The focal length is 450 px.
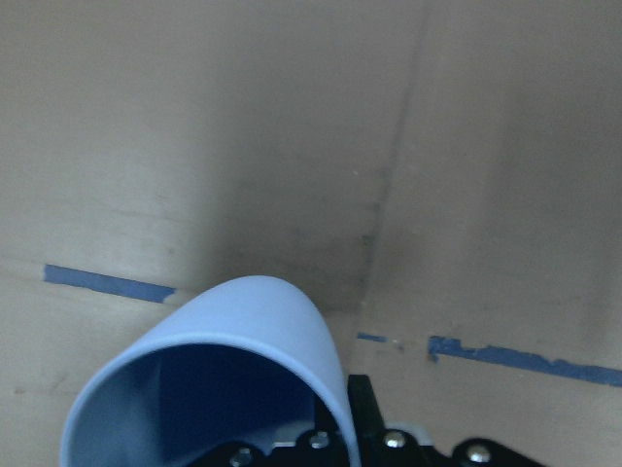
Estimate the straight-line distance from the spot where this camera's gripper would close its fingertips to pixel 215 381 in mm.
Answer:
66

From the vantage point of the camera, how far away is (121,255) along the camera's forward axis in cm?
25.2

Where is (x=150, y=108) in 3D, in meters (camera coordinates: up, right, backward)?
(0.067, -0.089, -0.243)

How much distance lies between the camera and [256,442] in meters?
0.178

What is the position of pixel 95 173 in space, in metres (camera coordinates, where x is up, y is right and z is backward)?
(0.032, -0.121, -0.247)

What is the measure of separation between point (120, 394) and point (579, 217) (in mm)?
244

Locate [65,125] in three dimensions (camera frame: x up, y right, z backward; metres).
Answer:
(0.059, -0.136, -0.244)

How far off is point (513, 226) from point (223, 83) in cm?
17.8

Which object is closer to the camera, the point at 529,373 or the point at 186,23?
the point at 186,23

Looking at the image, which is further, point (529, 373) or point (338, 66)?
point (529, 373)

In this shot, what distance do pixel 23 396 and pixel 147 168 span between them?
6.04 inches

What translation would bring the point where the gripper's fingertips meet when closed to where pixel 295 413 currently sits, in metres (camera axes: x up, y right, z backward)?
(-0.019, -0.020, -0.032)

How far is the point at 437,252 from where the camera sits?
0.253 metres

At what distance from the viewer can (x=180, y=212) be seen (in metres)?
0.250

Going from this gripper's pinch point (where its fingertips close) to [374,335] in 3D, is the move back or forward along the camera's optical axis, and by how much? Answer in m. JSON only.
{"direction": "forward", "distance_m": 0.098}

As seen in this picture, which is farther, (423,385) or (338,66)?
(423,385)

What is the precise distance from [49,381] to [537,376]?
0.285 metres

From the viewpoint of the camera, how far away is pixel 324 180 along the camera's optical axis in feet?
0.814

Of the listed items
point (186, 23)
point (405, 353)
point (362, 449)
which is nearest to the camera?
point (362, 449)

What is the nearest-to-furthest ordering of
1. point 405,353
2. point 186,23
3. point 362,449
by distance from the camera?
point 362,449 < point 186,23 < point 405,353

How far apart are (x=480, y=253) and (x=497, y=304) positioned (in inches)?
1.23

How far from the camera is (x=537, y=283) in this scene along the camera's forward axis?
25.6 cm

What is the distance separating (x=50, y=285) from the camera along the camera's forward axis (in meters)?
0.254

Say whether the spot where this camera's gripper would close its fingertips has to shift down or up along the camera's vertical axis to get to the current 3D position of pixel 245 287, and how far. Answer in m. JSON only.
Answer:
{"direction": "up", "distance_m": 0.037}

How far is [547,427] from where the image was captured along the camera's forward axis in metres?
0.266

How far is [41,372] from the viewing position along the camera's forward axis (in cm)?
26.0

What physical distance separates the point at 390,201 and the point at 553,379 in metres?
0.143
